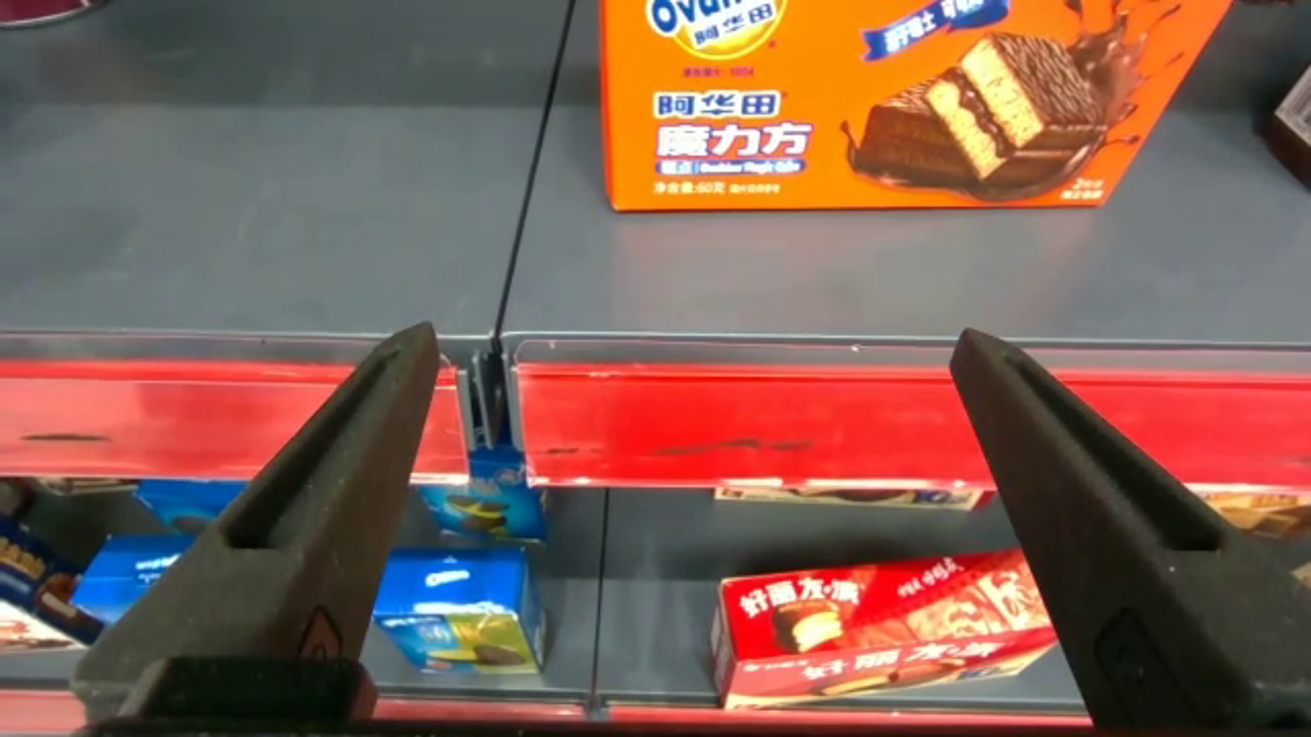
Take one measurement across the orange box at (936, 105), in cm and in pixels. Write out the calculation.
Physical size ≈ 17.6 cm
Opposite edges: (605, 105), (1164, 105)
Apparent size = 1164 − 605 = 559 px
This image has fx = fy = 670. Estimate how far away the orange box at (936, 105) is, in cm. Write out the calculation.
Distance from the camera = focal length × physical size ÷ apparent size = 670 × 17.6 ÷ 559 = 21.1 cm
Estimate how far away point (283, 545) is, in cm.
7.5
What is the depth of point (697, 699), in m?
0.486
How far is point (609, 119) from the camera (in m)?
0.210
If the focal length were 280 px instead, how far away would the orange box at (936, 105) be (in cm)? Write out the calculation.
Distance from the camera = focal length × physical size ÷ apparent size = 280 × 17.6 ÷ 559 = 8.8 cm
